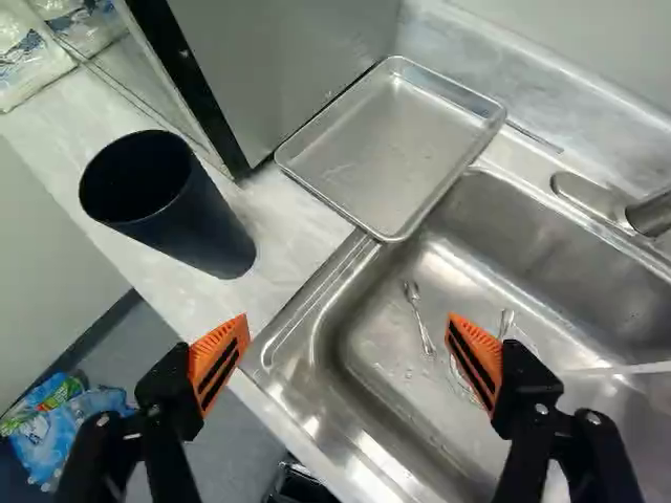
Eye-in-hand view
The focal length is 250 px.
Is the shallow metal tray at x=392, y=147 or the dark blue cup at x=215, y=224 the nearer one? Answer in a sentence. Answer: Measured from the camera, the closer of the shallow metal tray at x=392, y=147 and the dark blue cup at x=215, y=224 is the dark blue cup.
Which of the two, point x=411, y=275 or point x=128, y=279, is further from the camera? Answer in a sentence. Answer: Comparing point x=128, y=279 and point x=411, y=275, the more distant object is point x=411, y=275.
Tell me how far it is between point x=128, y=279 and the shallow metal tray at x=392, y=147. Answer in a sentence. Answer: Measured point to point, point x=128, y=279 and the shallow metal tray at x=392, y=147 are 43.4 cm apart.
